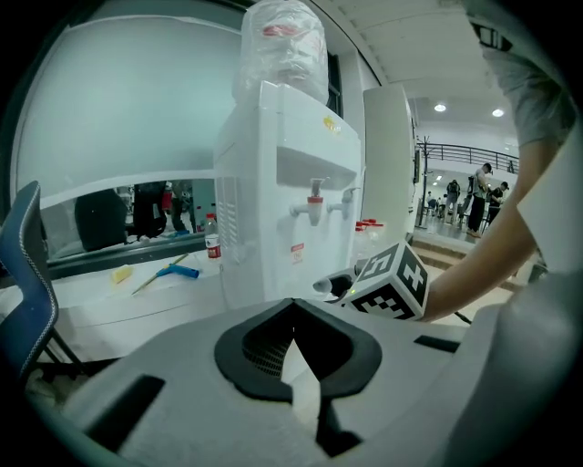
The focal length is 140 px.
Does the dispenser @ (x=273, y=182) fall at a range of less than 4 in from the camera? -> no
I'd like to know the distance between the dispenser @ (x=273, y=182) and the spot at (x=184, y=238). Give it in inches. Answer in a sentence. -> They're about 33.8 in apart.
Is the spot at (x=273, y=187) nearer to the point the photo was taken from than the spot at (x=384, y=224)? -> yes
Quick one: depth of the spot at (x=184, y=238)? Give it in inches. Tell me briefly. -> 28.8 in from the camera.
